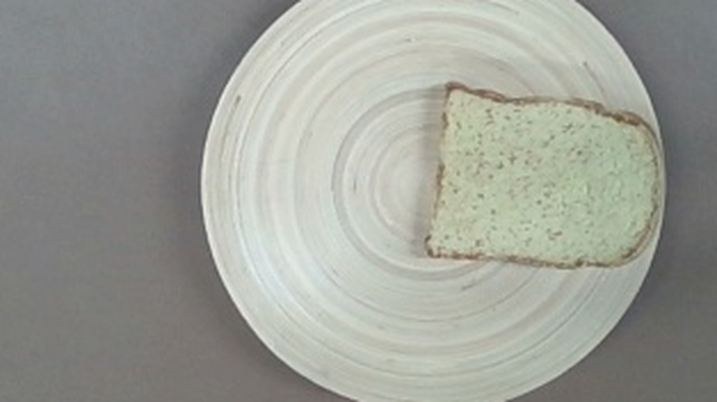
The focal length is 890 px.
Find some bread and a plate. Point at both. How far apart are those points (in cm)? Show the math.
Bread: at (549, 181), depth ≈ 58.2 cm
Plate: at (320, 158), depth ≈ 61.0 cm
Offset in the image plane ≈ 15.1 cm
Depth offset = 61.0 - 58.2 = 2.8 cm
Distance = sqrt(offset in the image plane^2 + depth offset^2) = sqrt(15.1^2 + 2.8^2) = 15.4 cm
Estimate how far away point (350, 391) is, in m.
0.611
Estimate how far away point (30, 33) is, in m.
0.613
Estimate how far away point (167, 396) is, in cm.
64.7
